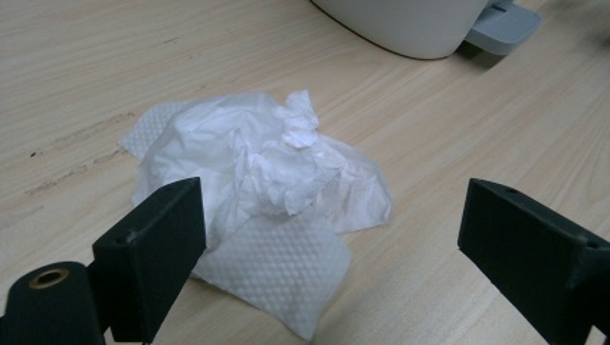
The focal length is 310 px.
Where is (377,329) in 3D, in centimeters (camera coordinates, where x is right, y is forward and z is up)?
(3.2, 13.8, -7.0)

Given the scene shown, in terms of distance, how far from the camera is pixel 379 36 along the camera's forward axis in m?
0.25

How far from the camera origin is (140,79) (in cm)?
20.8

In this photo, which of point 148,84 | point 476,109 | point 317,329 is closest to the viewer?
point 317,329

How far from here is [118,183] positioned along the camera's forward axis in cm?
16.4

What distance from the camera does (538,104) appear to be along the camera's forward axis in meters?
0.24

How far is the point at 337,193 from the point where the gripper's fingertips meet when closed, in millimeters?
55

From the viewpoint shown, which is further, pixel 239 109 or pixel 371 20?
pixel 371 20

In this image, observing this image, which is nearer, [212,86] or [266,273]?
[266,273]

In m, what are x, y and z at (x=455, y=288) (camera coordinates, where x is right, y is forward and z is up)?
(0.074, 0.153, -0.057)

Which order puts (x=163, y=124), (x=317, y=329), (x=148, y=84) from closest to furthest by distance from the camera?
(x=317, y=329) → (x=163, y=124) → (x=148, y=84)

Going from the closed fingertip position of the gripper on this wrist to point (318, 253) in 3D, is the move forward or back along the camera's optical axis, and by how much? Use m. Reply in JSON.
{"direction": "forward", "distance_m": 0.034}

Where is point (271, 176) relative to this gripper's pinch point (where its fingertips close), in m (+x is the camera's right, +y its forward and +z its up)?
(-0.025, 0.029, 0.006)

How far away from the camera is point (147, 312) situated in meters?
0.07

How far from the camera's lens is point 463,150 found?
8.09 inches

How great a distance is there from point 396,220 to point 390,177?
28 mm

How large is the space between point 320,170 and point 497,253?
3.34 inches

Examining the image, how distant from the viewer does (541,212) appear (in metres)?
0.07

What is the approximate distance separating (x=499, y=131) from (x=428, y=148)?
0.06 m

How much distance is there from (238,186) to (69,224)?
8.6 cm

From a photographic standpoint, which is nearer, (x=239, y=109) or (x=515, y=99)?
(x=239, y=109)

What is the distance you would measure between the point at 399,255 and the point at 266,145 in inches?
3.42

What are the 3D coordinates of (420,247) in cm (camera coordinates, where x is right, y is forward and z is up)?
(6.1, 16.3, -3.9)

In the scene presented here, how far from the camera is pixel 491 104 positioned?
0.24 meters

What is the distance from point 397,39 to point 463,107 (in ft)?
0.24

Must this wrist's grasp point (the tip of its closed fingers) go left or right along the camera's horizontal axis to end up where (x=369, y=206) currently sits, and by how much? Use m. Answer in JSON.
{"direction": "right", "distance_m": 0.025}

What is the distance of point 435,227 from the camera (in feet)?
0.56
